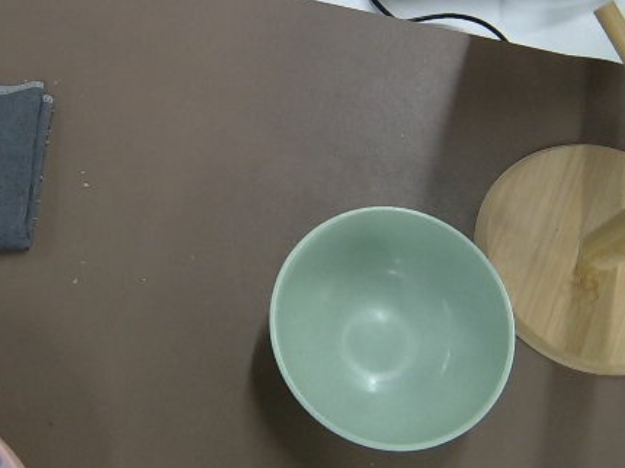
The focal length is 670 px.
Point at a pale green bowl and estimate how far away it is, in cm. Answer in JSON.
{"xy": [393, 326], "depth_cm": 41.5}
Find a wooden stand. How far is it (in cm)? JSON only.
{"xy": [596, 240], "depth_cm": 40.4}
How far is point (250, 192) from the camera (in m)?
0.464
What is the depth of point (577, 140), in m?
0.467
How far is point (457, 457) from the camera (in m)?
0.397
